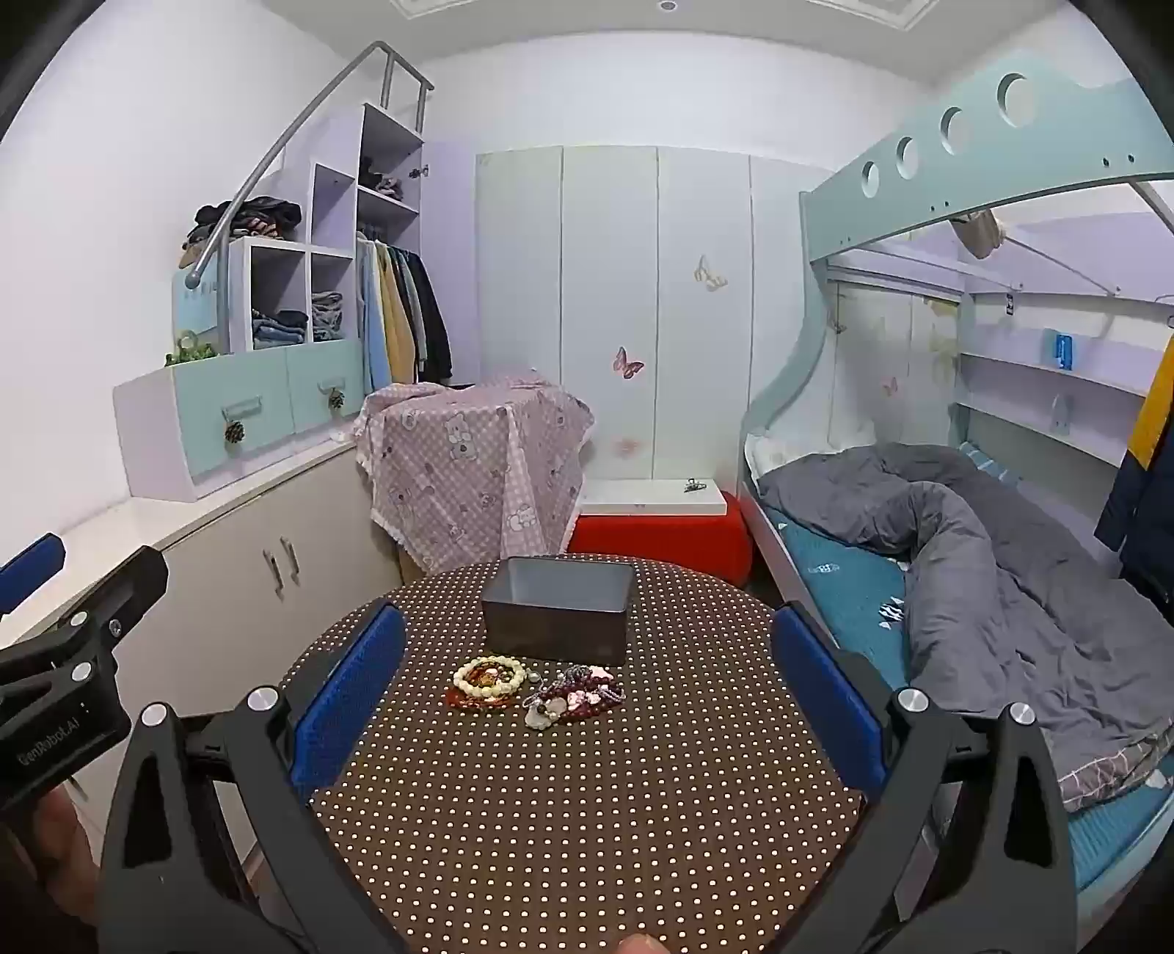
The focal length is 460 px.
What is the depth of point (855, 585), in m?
0.98
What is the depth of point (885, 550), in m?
1.09
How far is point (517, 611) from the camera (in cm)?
41.8
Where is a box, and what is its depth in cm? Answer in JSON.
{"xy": [564, 610], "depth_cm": 40.9}
